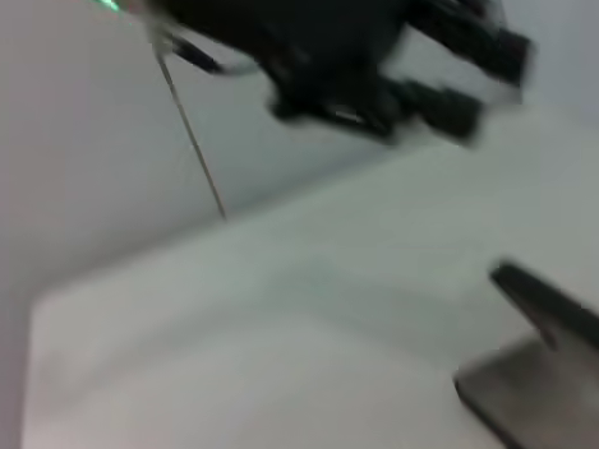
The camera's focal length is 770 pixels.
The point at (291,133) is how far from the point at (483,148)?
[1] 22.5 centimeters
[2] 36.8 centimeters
[1]
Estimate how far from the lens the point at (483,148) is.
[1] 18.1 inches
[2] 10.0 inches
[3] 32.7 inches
[3]
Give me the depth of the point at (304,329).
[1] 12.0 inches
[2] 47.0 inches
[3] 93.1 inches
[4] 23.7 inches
[4]
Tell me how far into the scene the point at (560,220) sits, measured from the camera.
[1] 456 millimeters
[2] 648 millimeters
[2]
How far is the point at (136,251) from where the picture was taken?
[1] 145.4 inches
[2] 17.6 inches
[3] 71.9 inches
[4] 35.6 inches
[4]
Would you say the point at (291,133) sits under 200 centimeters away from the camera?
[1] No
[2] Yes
[2]
